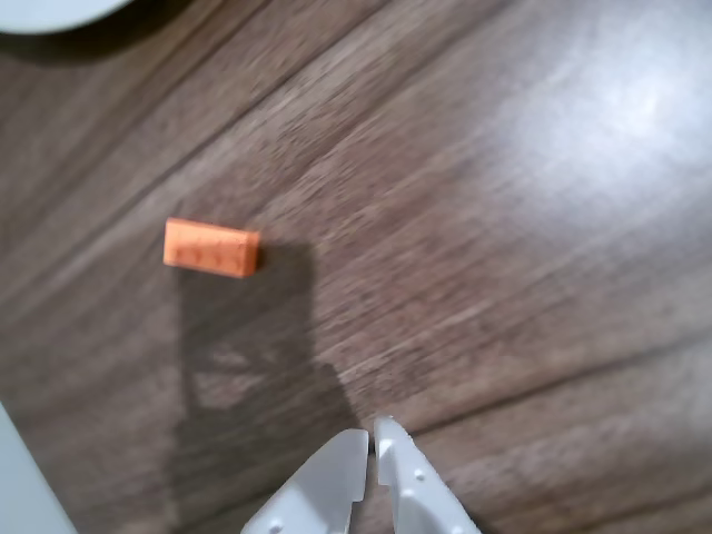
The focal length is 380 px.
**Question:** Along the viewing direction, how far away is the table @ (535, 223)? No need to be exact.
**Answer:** 13 cm from the camera.

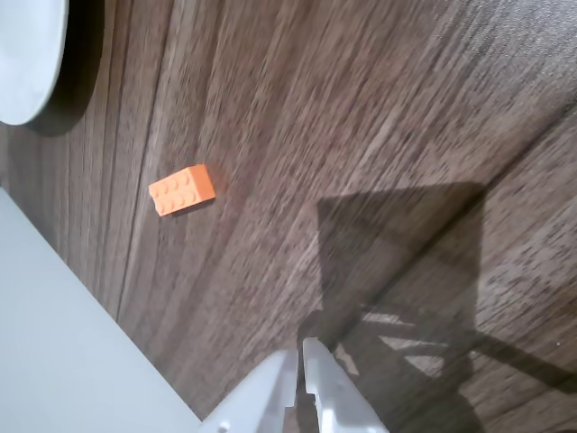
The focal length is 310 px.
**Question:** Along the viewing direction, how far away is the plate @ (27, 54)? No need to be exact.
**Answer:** 21 cm from the camera.

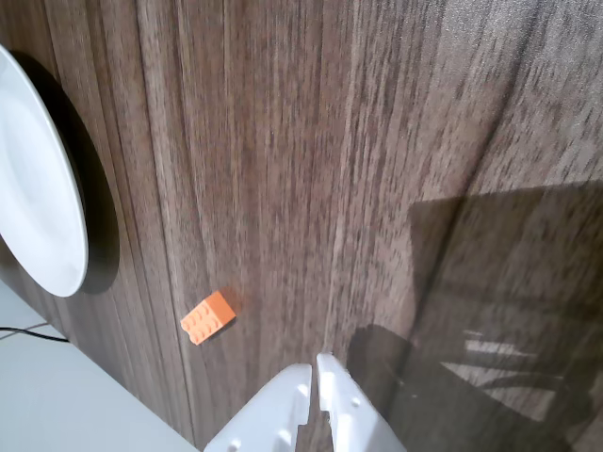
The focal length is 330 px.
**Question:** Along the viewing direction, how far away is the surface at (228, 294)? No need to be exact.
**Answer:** 18 cm from the camera.

